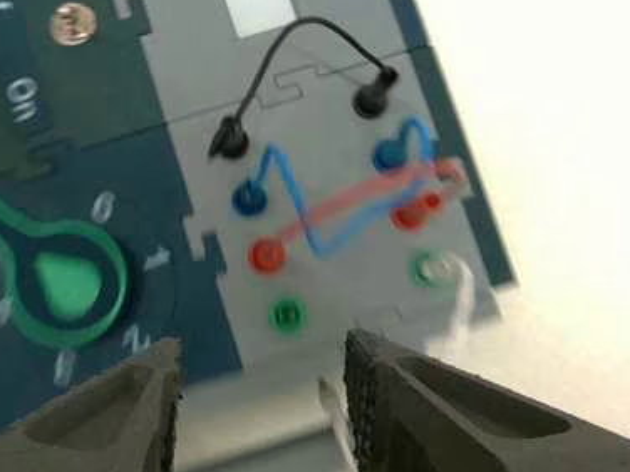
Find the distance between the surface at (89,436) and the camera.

About 88 mm.

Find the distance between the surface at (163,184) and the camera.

About 265 mm.

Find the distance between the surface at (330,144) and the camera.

About 275 mm.

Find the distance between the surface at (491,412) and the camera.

About 101 mm.

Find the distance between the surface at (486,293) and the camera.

About 277 mm.

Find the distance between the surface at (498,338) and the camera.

About 364 mm.

